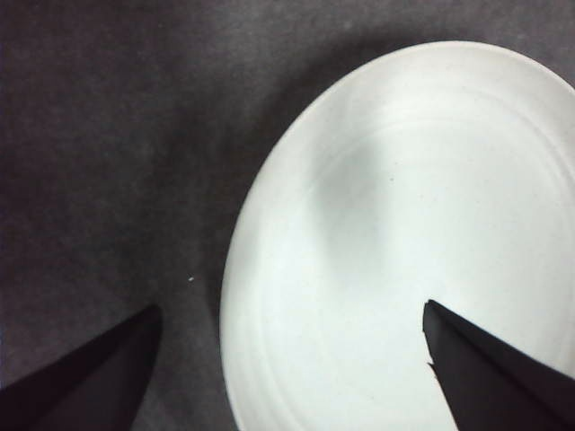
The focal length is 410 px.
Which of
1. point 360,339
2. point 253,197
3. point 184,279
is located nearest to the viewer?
point 253,197

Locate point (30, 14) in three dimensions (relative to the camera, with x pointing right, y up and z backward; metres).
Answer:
(-0.089, 0.068, -0.137)

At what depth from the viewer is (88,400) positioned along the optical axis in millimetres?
86

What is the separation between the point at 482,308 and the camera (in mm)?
192

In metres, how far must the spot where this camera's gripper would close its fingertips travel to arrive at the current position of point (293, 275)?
0.04

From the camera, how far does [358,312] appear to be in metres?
0.17

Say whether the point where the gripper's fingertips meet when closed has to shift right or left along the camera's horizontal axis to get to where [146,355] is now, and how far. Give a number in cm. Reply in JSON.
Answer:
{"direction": "left", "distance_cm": 4.1}

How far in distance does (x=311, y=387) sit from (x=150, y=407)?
0.06 meters

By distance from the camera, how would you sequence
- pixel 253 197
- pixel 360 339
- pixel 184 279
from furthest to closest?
1. pixel 360 339
2. pixel 184 279
3. pixel 253 197

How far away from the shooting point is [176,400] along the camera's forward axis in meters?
0.15

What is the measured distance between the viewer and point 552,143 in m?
0.20

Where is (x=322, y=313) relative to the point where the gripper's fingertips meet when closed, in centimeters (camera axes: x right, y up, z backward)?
(1.1, -1.1, -4.6)

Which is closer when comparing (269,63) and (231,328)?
(231,328)

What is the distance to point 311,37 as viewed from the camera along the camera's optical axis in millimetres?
167

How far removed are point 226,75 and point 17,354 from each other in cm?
12.3

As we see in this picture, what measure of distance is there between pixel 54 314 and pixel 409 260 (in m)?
0.14

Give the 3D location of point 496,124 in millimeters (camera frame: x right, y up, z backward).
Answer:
(91, 42, -186)

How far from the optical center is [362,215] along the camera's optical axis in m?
0.17

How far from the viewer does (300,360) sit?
0.543 feet

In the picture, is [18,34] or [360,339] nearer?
[18,34]

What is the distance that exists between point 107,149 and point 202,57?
1.93 inches

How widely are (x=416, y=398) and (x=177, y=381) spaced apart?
10.4 cm

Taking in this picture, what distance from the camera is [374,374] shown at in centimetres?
17.7

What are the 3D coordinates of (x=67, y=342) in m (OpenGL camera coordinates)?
(-0.079, -0.044, -0.143)

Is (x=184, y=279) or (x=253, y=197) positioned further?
(x=184, y=279)

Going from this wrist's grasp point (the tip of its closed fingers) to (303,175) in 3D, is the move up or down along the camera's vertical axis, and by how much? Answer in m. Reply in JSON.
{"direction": "up", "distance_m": 0.045}

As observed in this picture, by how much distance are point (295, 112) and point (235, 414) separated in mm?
114
